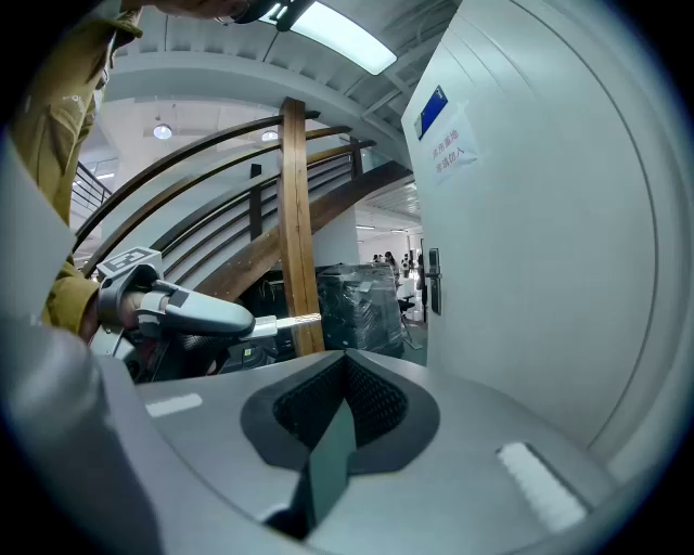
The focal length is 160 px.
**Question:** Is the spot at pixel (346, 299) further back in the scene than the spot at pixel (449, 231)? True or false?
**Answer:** True.

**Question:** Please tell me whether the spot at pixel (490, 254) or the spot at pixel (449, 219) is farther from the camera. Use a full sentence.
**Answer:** Between the spot at pixel (490, 254) and the spot at pixel (449, 219), the one lying at greater depth is the spot at pixel (449, 219).

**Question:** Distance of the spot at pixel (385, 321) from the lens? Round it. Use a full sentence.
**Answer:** The scene depth at the spot at pixel (385, 321) is 59in.

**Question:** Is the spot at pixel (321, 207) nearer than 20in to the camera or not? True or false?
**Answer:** False.

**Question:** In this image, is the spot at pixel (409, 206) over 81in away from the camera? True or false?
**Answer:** True.

